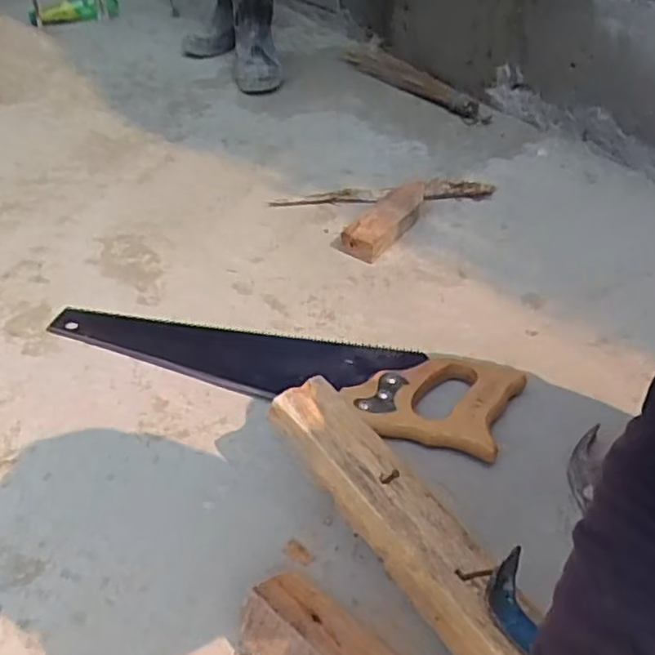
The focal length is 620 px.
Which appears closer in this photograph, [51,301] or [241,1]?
[51,301]

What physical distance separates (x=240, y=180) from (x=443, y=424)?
1.984 ft

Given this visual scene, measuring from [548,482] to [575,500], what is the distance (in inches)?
1.18

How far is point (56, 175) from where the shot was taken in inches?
40.93

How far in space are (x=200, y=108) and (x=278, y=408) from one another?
0.96 meters

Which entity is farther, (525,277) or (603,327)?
(525,277)

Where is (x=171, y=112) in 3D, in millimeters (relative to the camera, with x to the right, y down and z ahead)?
(-321, -442, 1280)

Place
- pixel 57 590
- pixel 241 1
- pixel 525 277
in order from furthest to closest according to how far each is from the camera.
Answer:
pixel 241 1 → pixel 525 277 → pixel 57 590

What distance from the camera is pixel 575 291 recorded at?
0.84m

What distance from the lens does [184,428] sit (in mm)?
640

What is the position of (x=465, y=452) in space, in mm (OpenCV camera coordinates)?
(135, 123, 612)

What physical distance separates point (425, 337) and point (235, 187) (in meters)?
0.45

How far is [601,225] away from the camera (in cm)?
97.5

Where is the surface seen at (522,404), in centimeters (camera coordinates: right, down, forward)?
(21.0, 8.3, 67.2)

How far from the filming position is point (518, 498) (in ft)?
1.93

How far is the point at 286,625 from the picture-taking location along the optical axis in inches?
16.78

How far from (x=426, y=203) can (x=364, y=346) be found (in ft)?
1.17

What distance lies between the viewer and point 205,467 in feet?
1.98

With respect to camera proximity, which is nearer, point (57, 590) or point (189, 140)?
point (57, 590)

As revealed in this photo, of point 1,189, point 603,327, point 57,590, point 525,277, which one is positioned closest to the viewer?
point 57,590

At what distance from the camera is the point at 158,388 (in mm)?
682

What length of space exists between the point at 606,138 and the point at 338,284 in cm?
62.3

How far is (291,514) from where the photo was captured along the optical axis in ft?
1.85
